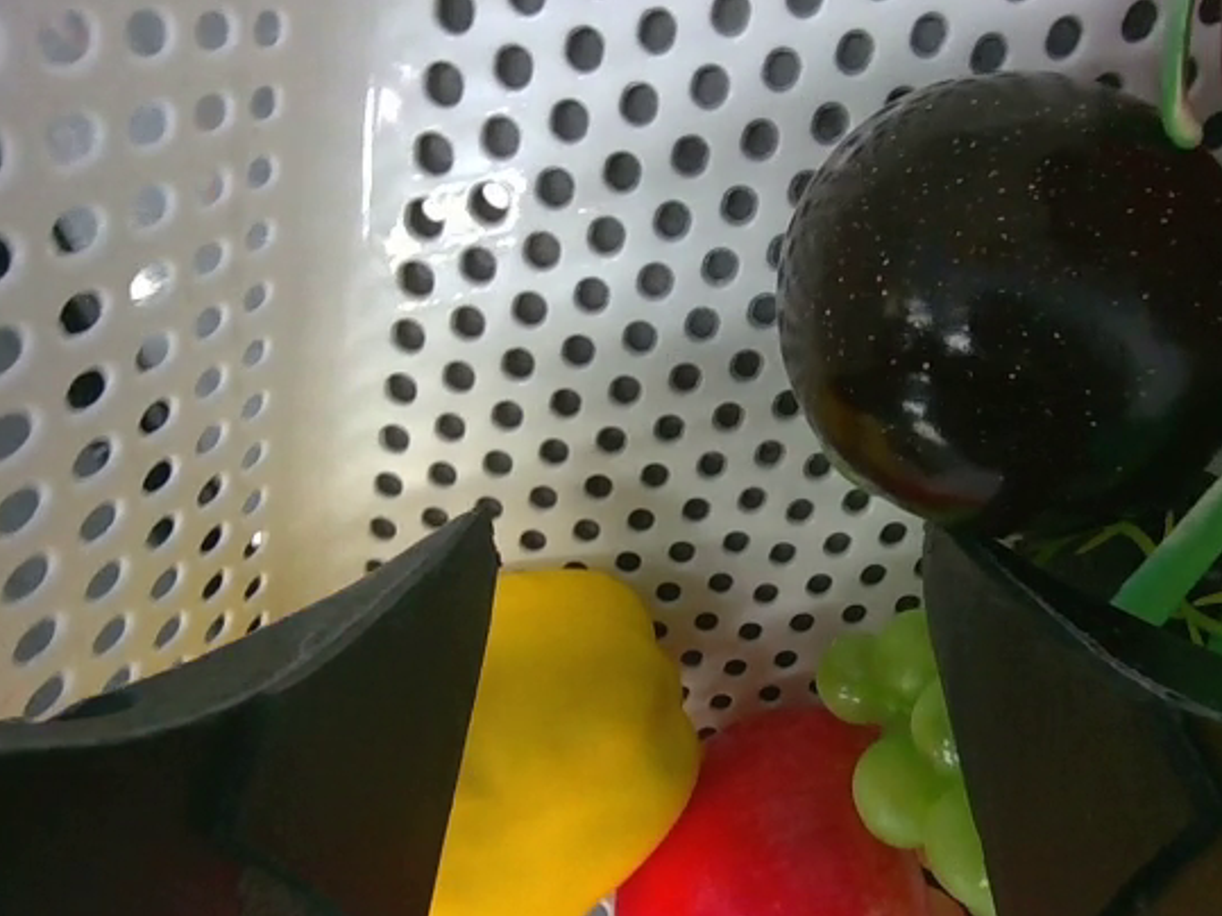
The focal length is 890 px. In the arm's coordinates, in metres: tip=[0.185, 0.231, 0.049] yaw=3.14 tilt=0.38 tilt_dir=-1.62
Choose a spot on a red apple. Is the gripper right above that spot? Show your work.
Red apple: at (769, 837)
Going straight down, the gripper lands at: (706, 435)
Offset right in the picture: about 0.011 m
Offset up in the picture: about -0.065 m
Picture right, in the arm's axes = (cos(yaw), sin(yaw)) = (cos(3.14), sin(3.14)) = (-1.000, 0.002)
Picture up, in the arm's axes = (-sin(yaw), cos(yaw)) = (-0.002, -1.000)
Move = offset right * picture right + offset up * picture up = 0.011 * (-1.000, 0.002) + (-0.065) * (-0.002, -1.000) = (-0.011, 0.065) m
Target = tip + move = (0.185, 0.231) + (-0.011, 0.065) = (0.174, 0.296) m
Length of the move = sqrt((-0.011)^2 + 0.065^2) = 0.066 m
Lined up (within 0.02 m)? 0.066 >= 0.02, so no
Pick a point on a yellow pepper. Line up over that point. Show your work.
Yellow pepper: at (554, 751)
Going straight down, the gripper lands at: (706, 435)
Offset right in the picture: about -0.027 m
Offset up in the picture: about -0.034 m
Picture right, in the arm's axes = (cos(yaw), sin(yaw)) = (cos(3.14), sin(3.14)) = (-1.000, 0.002)
Picture up, in the arm's axes = (-sin(yaw), cos(yaw)) = (-0.002, -1.000)
Move = offset right * picture right + offset up * picture up = -0.027 * (-1.000, 0.002) + (-0.034) * (-0.002, -1.000) = (0.027, 0.034) m
Target = tip + move = (0.185, 0.231) + (0.027, 0.034) = (0.212, 0.265) m
Length of the move = sqrt(0.027^2 + 0.034^2) = 0.043 m
Lined up already (within 0.02 m)? 0.043 >= 0.02, so no
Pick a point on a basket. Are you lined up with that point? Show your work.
Basket: at (336, 205)
Going straight down, the gripper lands at: (706, 435)
Offset right in the picture: about -0.065 m
Offset up in the picture: about 0.048 m
Picture right, in the arm's axes = (cos(yaw), sin(yaw)) = (cos(3.14), sin(3.14)) = (-1.000, 0.002)
Picture up, in the arm's axes = (-sin(yaw), cos(yaw)) = (-0.002, -1.000)
Move = offset right * picture right + offset up * picture up = -0.065 * (-1.000, 0.002) + 0.048 * (-0.002, -1.000) = (0.065, -0.048) m
Target = tip + move = (0.185, 0.231) + (0.065, -0.048) = (0.250, 0.183) m
Length of the move = sqrt(0.065^2 + (-0.048)^2) = 0.081 m
Lined up (within 0.02 m)? 0.081 >= 0.02, so no
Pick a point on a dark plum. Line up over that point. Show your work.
Dark plum: at (1016, 298)
Going straight down, the gripper lands at: (706, 435)
Offset right in the picture: about 0.039 m
Offset up in the picture: about 0.049 m
Picture right, in the arm's axes = (cos(yaw), sin(yaw)) = (cos(3.14), sin(3.14)) = (-1.000, 0.002)
Picture up, in the arm's axes = (-sin(yaw), cos(yaw)) = (-0.002, -1.000)
Move = offset right * picture right + offset up * picture up = 0.039 * (-1.000, 0.002) + 0.049 * (-0.002, -1.000) = (-0.039, -0.049) m
Target = tip + move = (0.185, 0.231) + (-0.039, -0.049) = (0.146, 0.182) m
Length of the move = sqrt((-0.039)^2 + (-0.049)^2) = 0.063 m
Lined up already (within 0.02 m)? 0.063 >= 0.02, so no
